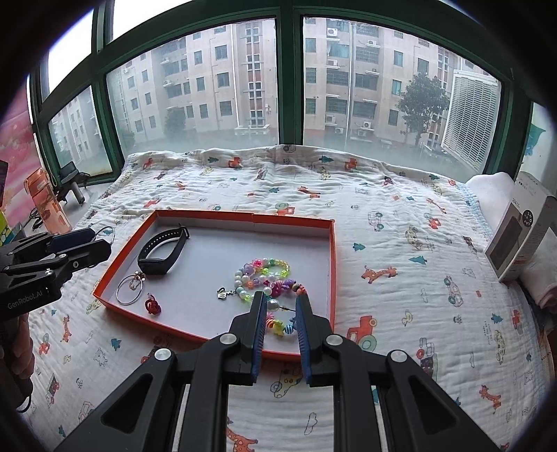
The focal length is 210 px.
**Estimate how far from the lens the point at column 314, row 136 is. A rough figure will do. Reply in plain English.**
The camera sees the point at column 314, row 136 at a depth of 469 mm.

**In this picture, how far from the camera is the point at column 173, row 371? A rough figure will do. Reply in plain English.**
The point at column 173, row 371 has a depth from the camera of 60 mm.

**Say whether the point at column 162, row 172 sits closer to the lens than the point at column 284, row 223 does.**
Nope.

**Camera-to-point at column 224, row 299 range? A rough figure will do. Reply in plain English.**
Relative to the camera, the point at column 224, row 299 sits at a depth of 236 mm.

